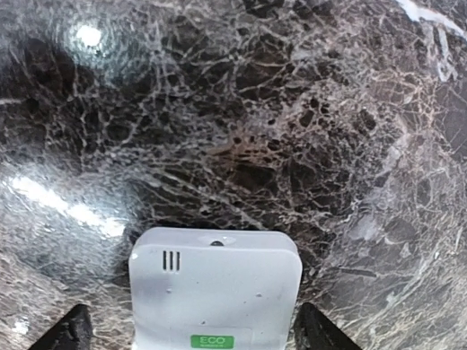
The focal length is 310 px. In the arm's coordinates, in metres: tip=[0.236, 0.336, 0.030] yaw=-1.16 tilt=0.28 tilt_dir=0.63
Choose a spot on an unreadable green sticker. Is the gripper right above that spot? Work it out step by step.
Unreadable green sticker: pixel (198, 342)
Where the gripper would land: (193, 321)
Offset right in the image: about 0.001 m
Offset up in the image: about -0.009 m
Image right, in the arm's axes = (cos(yaw), sin(yaw)) = (cos(-1.16), sin(-1.16)) = (0.399, -0.917)
Image up, in the arm's axes = (-sin(yaw), cos(yaw)) = (0.917, 0.399)
Move = offset right * image right + offset up * image up = 0.001 * (0.399, -0.917) + (-0.009) * (0.917, 0.399) = (-0.008, -0.005) m
Goal = tip + move = (0.236, 0.336) + (-0.008, -0.005) = (0.228, 0.331) m
Length of the move = sqrt((-0.008)^2 + (-0.005)^2) = 0.009 m
Lined up (within 0.02 m)? 0.009 < 0.02, so yes
